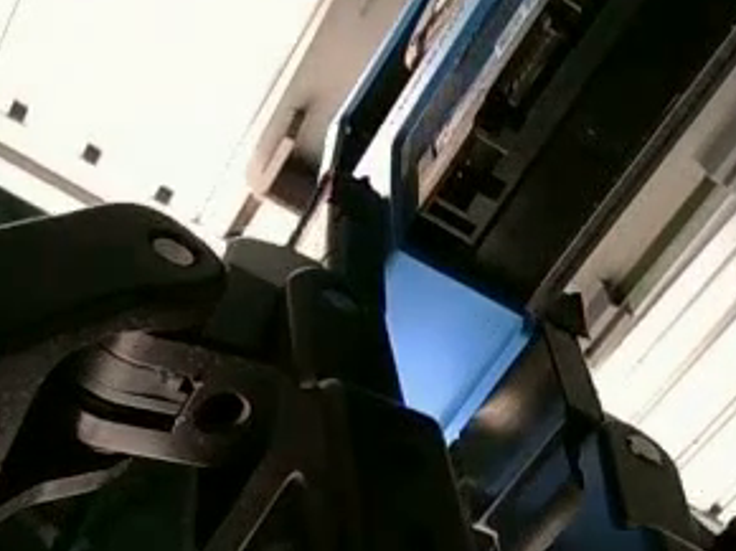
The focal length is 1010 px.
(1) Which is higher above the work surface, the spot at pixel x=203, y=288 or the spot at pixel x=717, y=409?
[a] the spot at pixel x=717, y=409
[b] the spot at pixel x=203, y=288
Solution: b
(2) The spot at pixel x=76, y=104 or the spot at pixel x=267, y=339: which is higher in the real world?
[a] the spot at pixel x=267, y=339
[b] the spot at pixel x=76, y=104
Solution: a
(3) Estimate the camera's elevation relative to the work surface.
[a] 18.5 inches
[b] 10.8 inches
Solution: a
